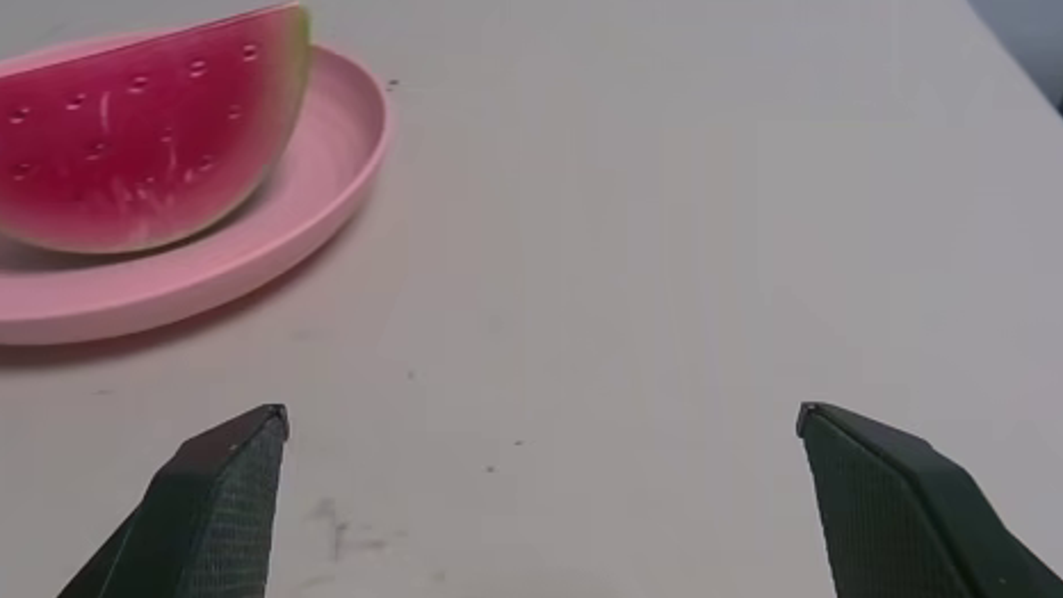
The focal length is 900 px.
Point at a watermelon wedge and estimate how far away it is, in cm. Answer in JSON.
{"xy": [124, 149], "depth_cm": 25.7}
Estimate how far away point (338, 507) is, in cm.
22.0
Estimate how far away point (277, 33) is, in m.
0.260
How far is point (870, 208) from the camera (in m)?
0.297
